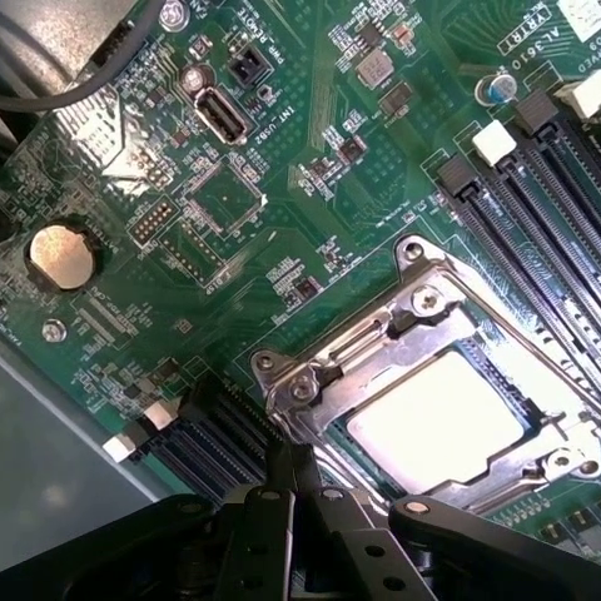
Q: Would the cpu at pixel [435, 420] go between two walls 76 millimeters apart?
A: yes
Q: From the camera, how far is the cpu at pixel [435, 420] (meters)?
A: around 0.151 meters
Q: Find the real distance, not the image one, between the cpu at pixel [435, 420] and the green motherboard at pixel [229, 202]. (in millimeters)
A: around 91 millimeters
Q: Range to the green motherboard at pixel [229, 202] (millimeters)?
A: around 141 millimeters
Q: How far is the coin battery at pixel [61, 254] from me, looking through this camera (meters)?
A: around 0.148 meters
